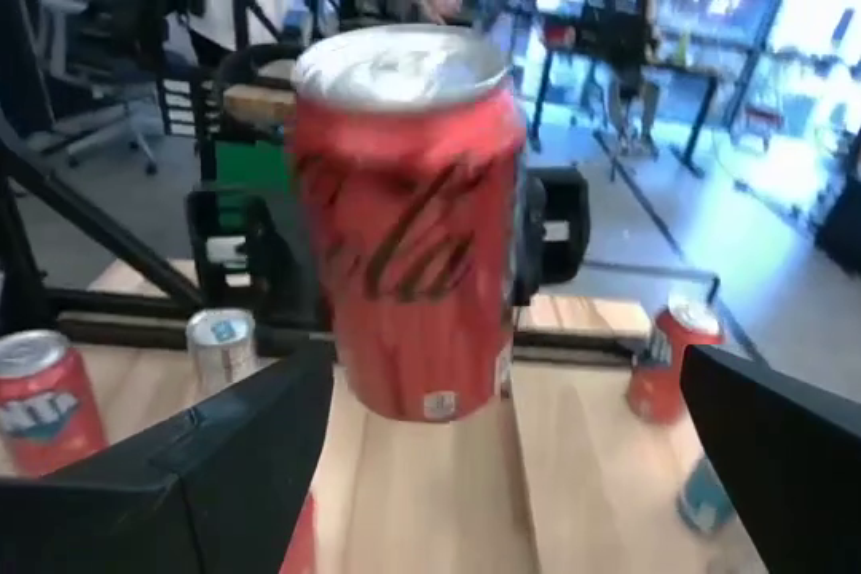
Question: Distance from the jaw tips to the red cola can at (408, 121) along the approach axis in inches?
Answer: 1.1 inches

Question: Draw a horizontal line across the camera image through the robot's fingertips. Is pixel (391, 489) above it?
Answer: No

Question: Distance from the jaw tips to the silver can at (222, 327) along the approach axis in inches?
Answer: 11.5 inches

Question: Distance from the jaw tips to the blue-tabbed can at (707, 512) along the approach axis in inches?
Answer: 8.9 inches

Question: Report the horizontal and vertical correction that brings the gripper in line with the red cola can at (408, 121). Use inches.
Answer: 1.0 inches to the left and 1.9 inches up

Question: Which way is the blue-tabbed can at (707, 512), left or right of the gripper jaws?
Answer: Right

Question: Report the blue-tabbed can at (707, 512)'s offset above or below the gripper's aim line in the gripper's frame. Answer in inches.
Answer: 10.4 inches down

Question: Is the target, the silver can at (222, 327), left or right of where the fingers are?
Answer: Left

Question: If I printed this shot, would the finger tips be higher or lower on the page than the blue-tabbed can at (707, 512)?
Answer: Higher

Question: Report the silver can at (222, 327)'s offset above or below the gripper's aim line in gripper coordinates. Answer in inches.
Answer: 5.1 inches down

